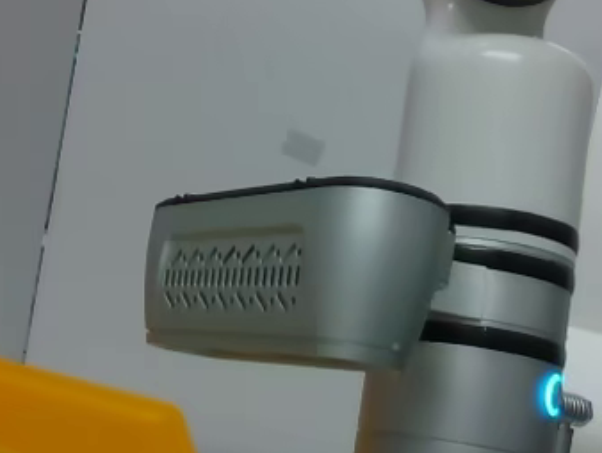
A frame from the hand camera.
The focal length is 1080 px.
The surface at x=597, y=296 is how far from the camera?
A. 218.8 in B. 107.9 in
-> B. 107.9 in
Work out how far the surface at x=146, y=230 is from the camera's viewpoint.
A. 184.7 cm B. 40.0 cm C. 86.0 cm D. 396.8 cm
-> C. 86.0 cm
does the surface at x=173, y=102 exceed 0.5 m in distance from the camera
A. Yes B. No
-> A. Yes
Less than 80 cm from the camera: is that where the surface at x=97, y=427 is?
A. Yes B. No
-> A. Yes
